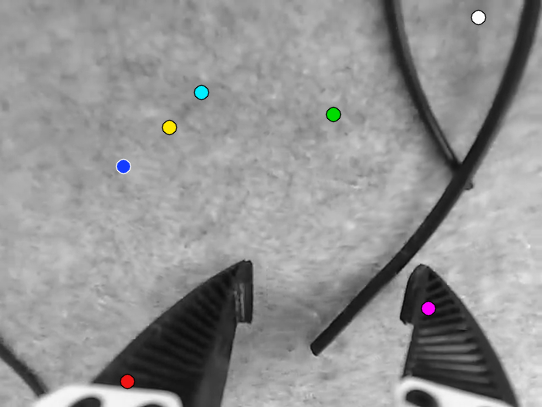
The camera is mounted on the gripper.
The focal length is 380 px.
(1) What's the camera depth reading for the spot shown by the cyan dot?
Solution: 10.1 cm
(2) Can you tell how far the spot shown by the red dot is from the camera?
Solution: 7.8 cm
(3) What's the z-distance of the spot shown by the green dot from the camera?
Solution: 10.4 cm
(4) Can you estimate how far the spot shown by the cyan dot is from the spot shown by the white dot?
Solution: 7.1 cm
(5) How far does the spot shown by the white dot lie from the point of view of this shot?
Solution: 9.2 cm
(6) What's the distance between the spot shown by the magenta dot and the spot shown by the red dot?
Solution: 7.3 cm
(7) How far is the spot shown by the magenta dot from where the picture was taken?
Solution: 9.9 cm
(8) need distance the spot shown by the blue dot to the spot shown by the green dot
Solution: 6.2 cm
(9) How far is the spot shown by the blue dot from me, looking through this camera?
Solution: 11.1 cm
